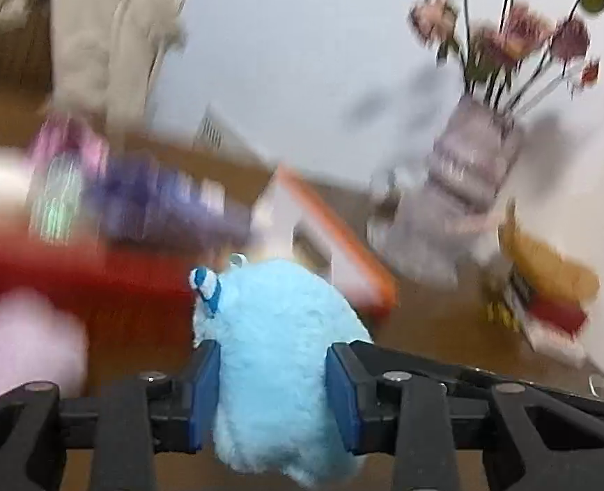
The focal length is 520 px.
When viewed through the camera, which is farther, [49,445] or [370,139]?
[370,139]

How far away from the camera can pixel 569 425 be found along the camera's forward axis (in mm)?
84

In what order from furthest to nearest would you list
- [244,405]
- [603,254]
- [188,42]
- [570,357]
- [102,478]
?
[188,42] > [603,254] > [570,357] > [244,405] > [102,478]

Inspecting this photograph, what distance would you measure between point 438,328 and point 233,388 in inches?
17.86

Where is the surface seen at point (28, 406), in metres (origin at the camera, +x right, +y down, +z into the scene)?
(-0.050, 0.030, 0.084)

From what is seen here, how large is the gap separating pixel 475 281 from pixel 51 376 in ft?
2.195

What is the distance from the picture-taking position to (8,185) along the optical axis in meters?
0.340

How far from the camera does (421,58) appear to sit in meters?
1.017

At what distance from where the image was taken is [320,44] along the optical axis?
1.254 meters

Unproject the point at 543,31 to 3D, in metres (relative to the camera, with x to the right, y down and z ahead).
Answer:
(0.346, -0.298, 0.636)

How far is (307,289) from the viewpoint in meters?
0.160

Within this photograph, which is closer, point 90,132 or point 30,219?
point 30,219

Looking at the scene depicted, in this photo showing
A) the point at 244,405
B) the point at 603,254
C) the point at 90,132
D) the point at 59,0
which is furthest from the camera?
the point at 59,0

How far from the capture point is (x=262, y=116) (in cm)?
140.7

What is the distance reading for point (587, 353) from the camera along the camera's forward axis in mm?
723

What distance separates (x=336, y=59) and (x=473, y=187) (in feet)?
1.890

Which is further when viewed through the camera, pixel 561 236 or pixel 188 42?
pixel 188 42

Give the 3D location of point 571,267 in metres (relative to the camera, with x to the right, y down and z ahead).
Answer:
(0.409, 0.036, 0.715)

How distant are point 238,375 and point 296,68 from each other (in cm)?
128.3

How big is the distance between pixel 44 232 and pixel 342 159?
0.908 m

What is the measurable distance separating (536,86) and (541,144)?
10.4 cm

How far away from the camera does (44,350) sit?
0.709ft

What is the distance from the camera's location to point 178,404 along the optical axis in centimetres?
9.8
